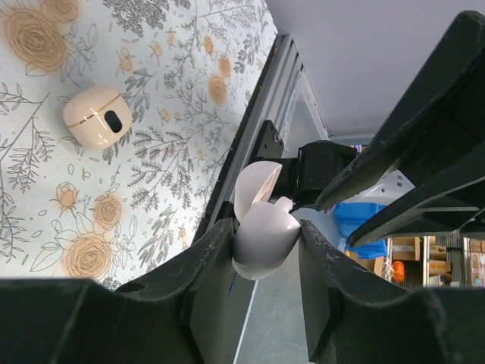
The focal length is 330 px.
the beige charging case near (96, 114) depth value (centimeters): 25.4
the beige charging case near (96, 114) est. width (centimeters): 5.1
